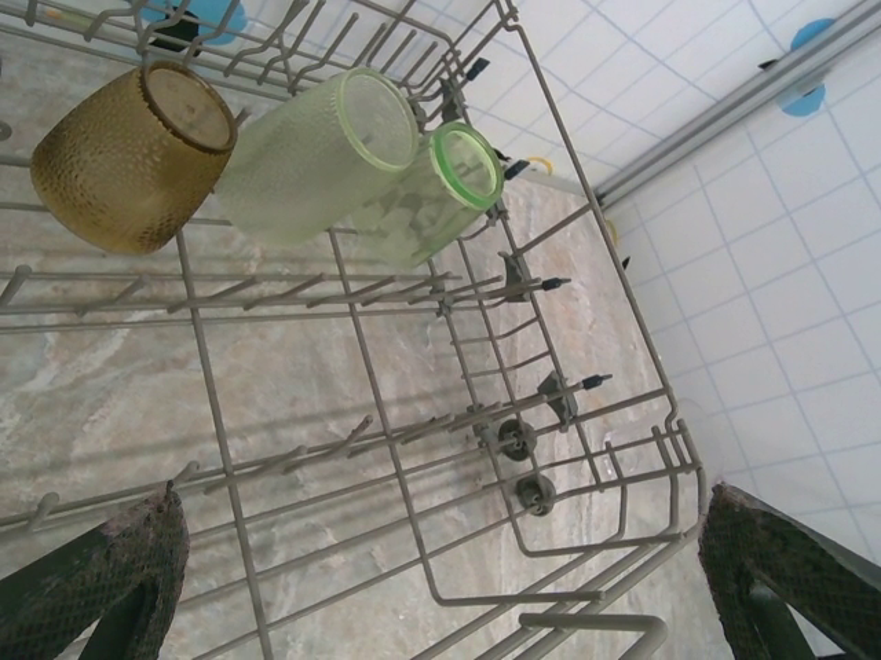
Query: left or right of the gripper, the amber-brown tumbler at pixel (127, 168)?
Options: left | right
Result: left
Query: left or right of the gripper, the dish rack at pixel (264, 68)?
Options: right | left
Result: left
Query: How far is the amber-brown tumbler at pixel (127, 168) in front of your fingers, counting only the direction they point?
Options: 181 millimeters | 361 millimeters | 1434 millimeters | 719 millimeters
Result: 181 millimeters
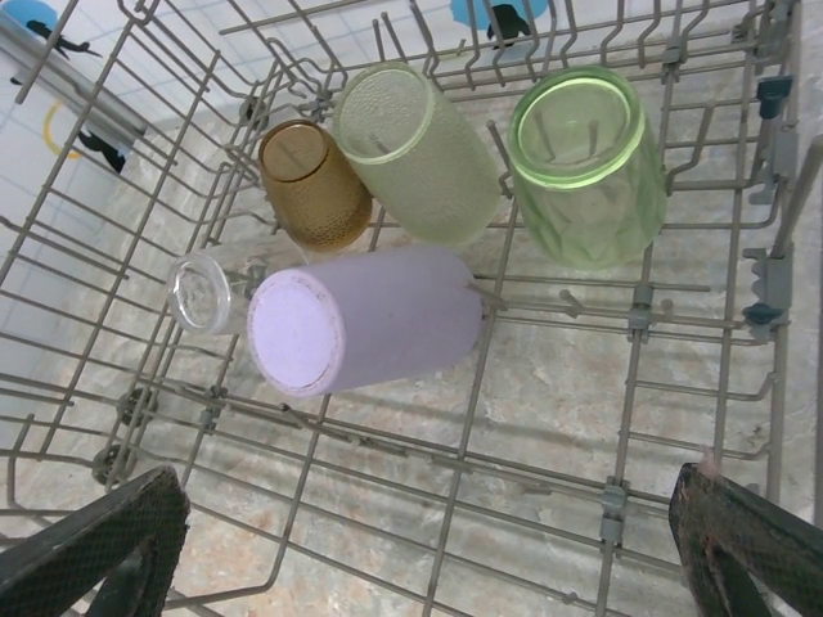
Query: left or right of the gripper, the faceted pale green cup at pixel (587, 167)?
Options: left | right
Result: right
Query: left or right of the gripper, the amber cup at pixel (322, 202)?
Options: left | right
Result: left
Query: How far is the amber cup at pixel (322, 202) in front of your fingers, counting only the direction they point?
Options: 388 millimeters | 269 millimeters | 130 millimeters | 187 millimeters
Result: 269 millimeters
